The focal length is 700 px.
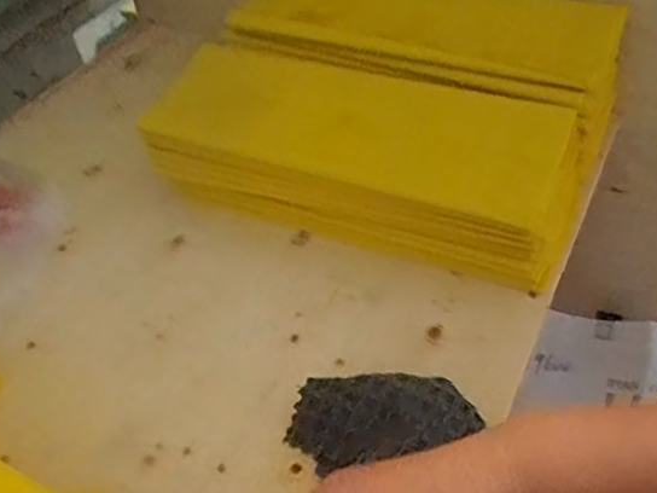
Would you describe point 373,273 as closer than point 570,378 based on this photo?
Yes

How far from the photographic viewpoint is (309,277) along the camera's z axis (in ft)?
1.947

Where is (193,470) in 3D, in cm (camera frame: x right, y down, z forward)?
(-9.2, 15.3, 48.4)

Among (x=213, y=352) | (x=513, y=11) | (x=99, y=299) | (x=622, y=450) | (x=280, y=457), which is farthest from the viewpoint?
(x=513, y=11)

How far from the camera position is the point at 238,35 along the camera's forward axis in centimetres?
73.0

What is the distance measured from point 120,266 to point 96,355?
0.333 ft

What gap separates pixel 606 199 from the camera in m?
0.792

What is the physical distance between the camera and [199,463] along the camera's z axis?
488mm

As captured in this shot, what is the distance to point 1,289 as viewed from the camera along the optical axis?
1.994ft

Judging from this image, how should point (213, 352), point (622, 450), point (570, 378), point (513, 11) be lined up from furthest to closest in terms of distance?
point (570, 378) > point (513, 11) > point (213, 352) > point (622, 450)

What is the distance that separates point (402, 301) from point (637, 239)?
387mm

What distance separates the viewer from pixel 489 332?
53.1cm

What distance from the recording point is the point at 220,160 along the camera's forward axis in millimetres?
620

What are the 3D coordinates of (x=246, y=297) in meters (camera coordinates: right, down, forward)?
(-0.068, 0.043, 0.593)

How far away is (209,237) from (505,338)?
0.287m

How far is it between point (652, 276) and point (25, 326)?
682mm

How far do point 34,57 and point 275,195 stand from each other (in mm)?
534

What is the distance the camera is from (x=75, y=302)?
0.615m

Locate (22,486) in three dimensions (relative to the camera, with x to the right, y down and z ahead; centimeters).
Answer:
(-17.0, 13.3, 40.0)

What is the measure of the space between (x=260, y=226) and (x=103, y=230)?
6.02 inches

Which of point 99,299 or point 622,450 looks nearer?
point 622,450

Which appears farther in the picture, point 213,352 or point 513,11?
point 513,11

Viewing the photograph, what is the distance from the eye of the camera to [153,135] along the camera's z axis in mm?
639
